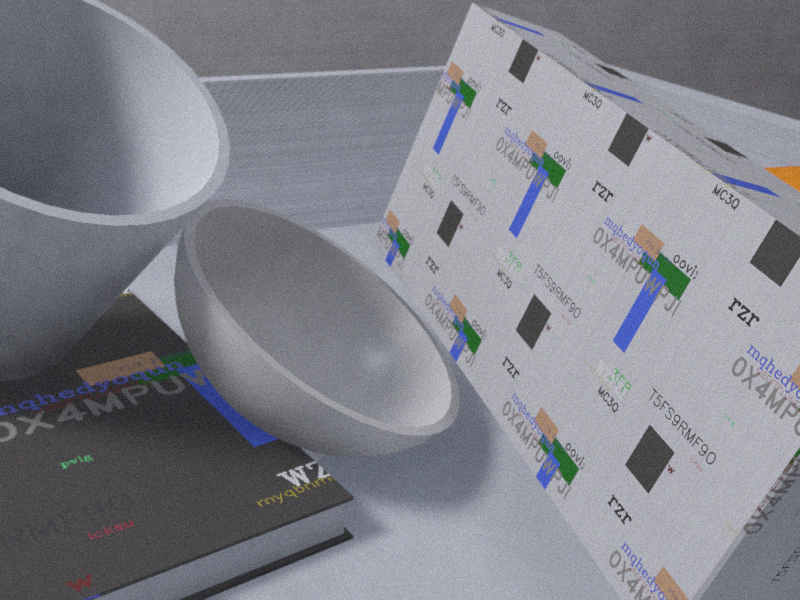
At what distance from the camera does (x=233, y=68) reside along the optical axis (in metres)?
0.744

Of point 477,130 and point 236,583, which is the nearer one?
point 236,583

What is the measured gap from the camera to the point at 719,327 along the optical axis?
188 millimetres

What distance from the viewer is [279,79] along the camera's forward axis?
41.4 centimetres

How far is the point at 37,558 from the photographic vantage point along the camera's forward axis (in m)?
0.207

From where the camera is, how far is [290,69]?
75.8 centimetres

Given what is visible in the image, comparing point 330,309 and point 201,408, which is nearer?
point 201,408

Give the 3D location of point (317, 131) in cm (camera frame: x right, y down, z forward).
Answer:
(-3.7, -7.7, 43.0)

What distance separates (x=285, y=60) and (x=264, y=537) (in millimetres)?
590

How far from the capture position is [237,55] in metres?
0.741

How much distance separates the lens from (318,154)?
1.425 ft

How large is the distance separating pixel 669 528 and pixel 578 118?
0.330 ft

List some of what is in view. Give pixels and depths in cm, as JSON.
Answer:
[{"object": "bowl", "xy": [307, 335], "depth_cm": 29.7}]

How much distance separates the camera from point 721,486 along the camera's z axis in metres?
0.182

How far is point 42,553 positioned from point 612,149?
15.8 cm

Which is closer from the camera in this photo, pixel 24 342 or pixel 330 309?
pixel 24 342

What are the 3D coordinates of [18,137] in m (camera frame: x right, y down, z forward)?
(-0.110, -0.047, 0.274)

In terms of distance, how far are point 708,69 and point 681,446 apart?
2.506 ft
